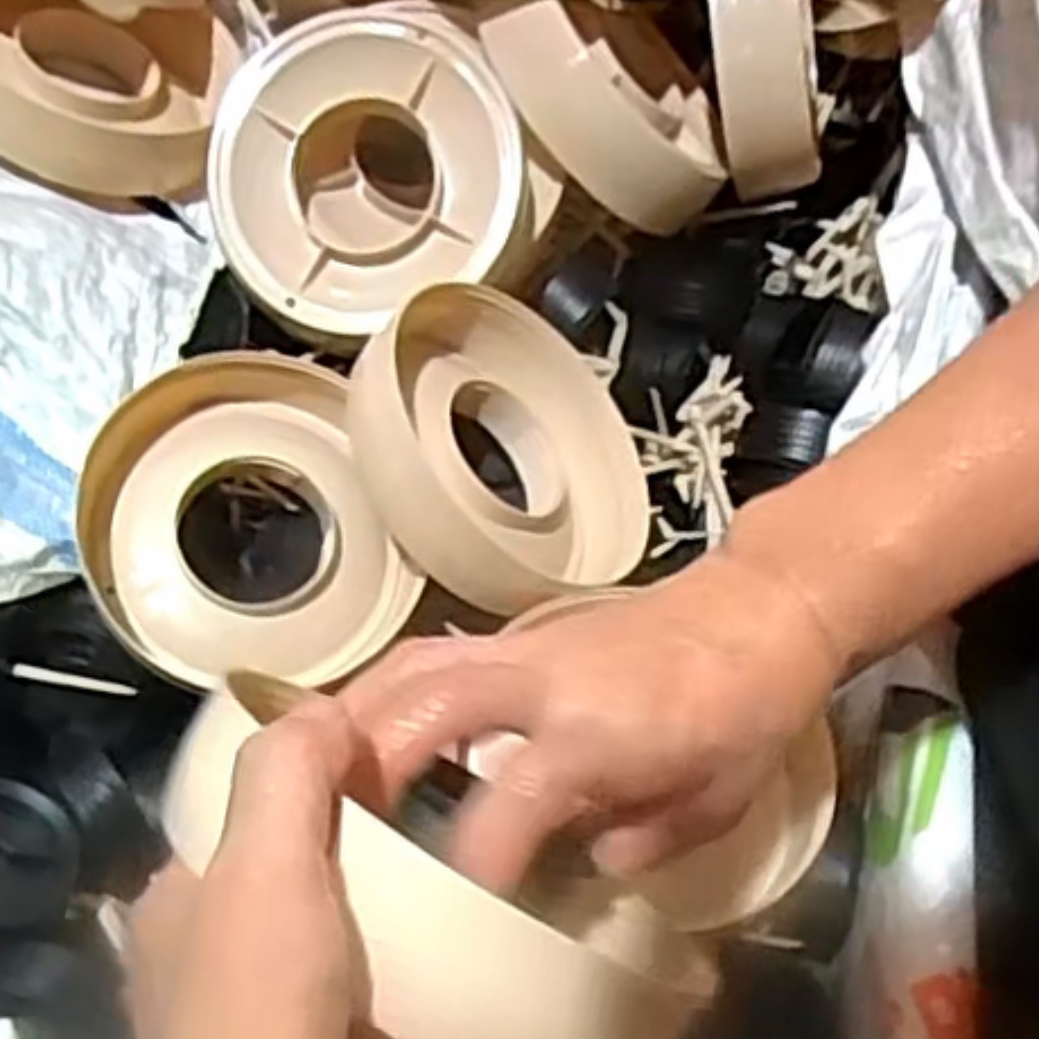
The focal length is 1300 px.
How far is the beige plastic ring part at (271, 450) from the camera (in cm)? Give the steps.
Opposite edges: (83, 578), (423, 578)
Physical size ≈ 15.8 cm
Apparent size = 423 − 83 = 340 px
Distance from the camera = focal length × physical size / apparent size = 1300 × 15.8 / 340 = 60.4 cm
